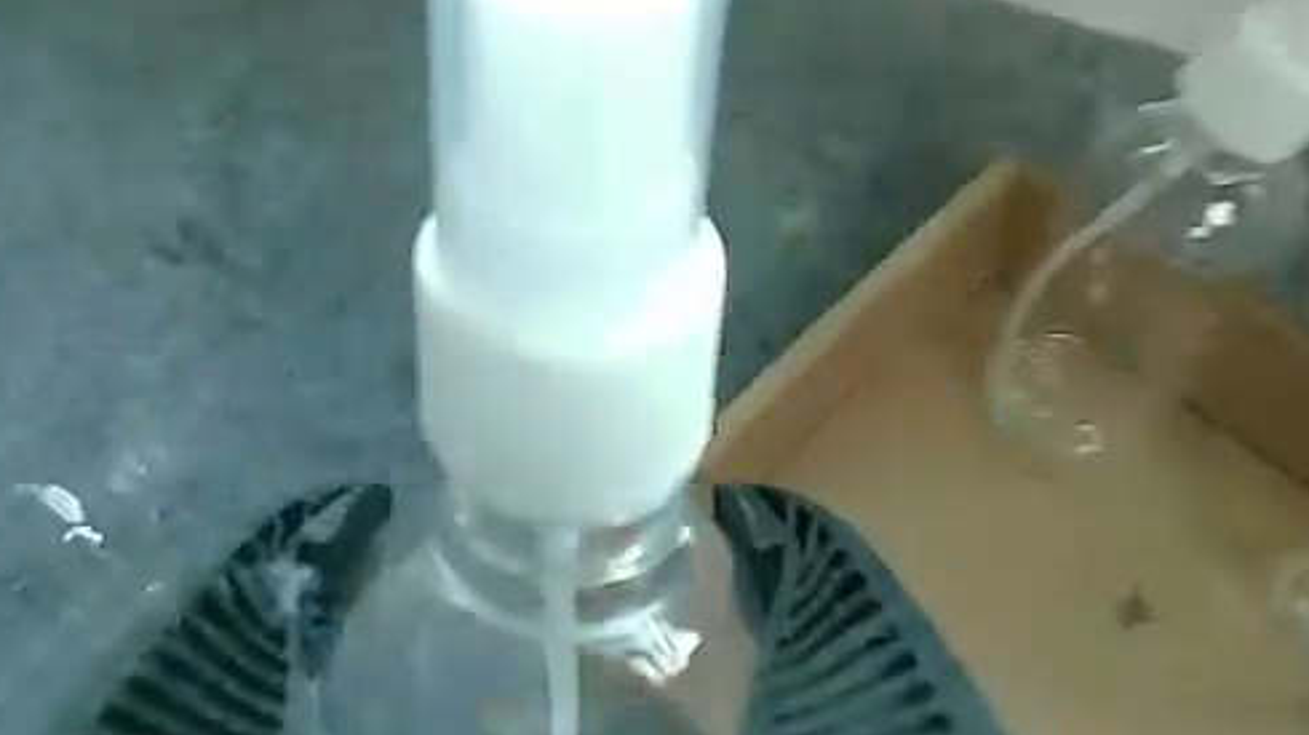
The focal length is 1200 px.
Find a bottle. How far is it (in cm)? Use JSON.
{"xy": [1187, 191], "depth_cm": 21.7}
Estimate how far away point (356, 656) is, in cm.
10.6
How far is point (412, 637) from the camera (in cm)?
10.5
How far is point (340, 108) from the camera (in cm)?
35.6
